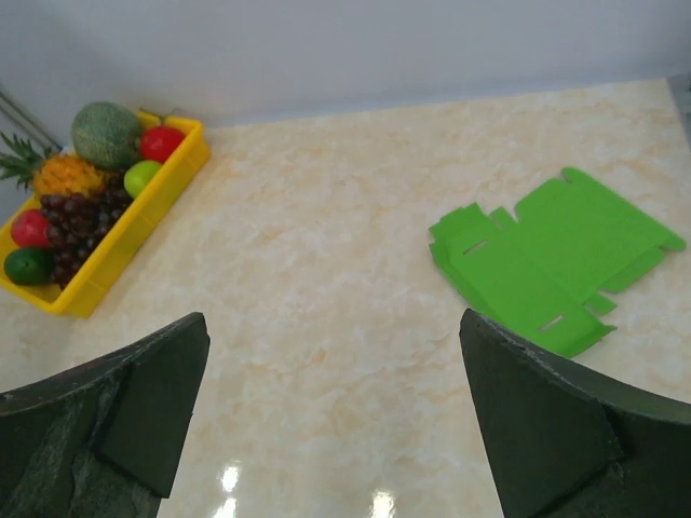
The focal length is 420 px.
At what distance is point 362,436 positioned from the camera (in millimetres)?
439

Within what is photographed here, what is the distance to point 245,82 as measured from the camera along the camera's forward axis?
0.712 metres

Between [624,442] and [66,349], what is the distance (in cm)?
70.8

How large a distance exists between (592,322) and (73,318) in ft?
2.280

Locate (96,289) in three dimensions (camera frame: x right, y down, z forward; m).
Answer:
(-0.368, 0.040, 0.620)

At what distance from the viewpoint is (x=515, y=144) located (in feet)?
1.929

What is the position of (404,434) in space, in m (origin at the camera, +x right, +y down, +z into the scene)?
(0.060, 0.175, 0.429)

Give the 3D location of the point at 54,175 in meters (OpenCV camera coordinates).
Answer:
(-0.462, -0.139, 0.665)

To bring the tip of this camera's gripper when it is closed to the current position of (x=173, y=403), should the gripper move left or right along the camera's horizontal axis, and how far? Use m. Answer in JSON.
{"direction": "left", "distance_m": 0.044}

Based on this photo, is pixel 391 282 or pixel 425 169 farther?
pixel 425 169

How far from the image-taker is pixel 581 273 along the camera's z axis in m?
0.467

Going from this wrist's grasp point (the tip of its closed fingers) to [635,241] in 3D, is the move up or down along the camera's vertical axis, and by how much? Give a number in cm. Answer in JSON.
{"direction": "up", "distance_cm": 4.4}

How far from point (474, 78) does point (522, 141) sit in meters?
0.136

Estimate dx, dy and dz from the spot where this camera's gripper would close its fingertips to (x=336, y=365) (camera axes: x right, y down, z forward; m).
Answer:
(-0.007, 0.098, 0.338)

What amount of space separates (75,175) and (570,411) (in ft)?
2.561

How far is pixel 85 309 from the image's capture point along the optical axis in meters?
0.617

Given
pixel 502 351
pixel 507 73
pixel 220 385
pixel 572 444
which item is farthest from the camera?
pixel 507 73

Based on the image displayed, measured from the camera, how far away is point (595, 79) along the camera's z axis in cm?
61.2

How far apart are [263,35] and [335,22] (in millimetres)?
113

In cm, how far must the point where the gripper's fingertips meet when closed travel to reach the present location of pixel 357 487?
33.3

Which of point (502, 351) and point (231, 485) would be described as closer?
point (502, 351)

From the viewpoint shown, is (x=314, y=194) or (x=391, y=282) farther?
(x=314, y=194)

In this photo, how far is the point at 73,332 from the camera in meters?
0.618

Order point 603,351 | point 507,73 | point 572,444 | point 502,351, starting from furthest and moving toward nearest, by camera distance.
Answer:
point 507,73 > point 603,351 > point 502,351 > point 572,444

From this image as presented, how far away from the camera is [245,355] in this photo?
524 millimetres

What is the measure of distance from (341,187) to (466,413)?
1.176 feet

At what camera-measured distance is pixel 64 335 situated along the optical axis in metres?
0.620
